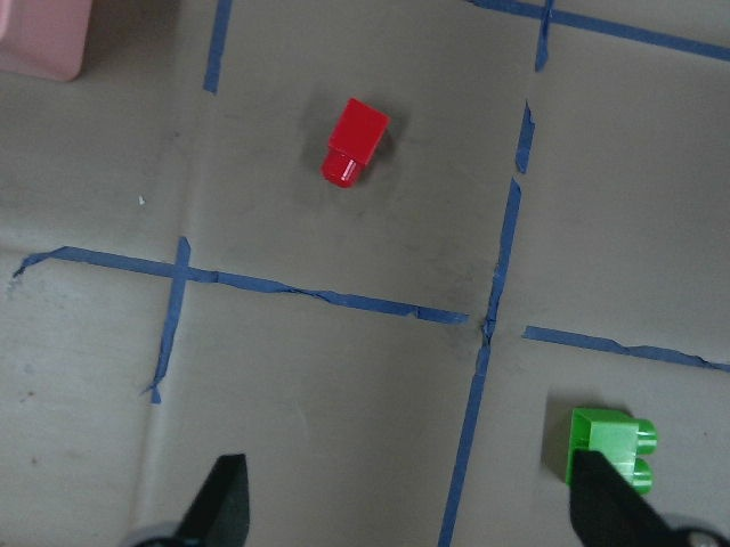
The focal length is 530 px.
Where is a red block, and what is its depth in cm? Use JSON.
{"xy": [358, 131], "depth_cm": 36.4}
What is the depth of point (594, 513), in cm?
13.0
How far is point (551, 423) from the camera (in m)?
0.419
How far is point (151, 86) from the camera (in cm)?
38.5
